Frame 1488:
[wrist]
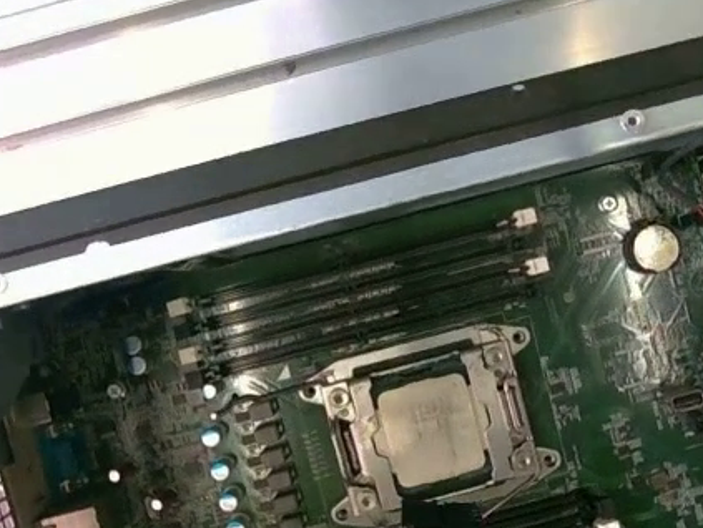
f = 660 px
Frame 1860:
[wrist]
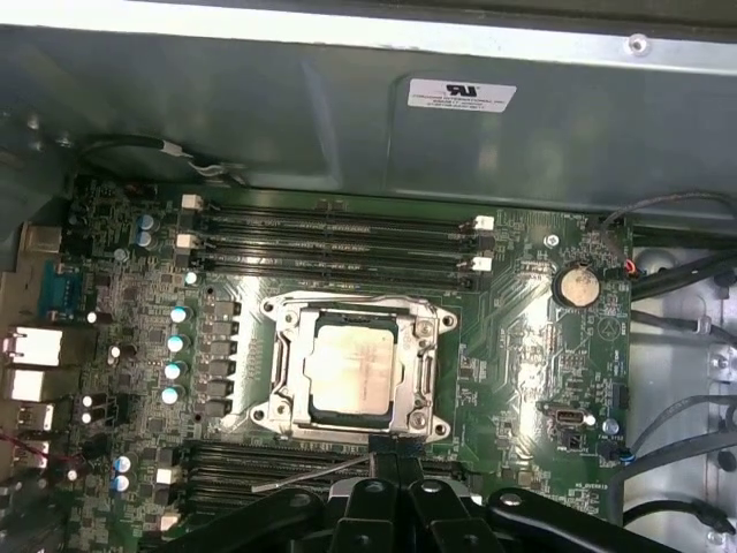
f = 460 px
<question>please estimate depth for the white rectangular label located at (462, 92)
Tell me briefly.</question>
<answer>Somewhere near 134 millimetres.</answer>
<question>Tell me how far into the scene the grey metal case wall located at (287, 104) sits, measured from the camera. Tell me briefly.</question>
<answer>Depth: 153 millimetres.</answer>
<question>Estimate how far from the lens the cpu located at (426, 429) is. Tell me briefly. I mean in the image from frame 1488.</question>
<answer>Approximately 280 millimetres.</answer>
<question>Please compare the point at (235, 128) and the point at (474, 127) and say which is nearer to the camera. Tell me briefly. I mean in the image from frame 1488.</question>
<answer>The point at (474, 127), I think.</answer>
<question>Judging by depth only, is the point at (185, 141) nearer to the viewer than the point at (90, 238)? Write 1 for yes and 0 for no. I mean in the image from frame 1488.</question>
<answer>0</answer>
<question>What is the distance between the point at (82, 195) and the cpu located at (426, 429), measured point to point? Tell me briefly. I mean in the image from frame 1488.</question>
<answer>About 184 millimetres, straight-line.</answer>
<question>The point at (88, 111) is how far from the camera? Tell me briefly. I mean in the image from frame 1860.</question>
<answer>Approximately 169 millimetres.</answer>
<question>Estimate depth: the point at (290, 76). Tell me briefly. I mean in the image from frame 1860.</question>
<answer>134 millimetres, roughly.</answer>
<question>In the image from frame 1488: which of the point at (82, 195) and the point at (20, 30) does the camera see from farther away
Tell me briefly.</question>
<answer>My answer is the point at (20, 30).</answer>
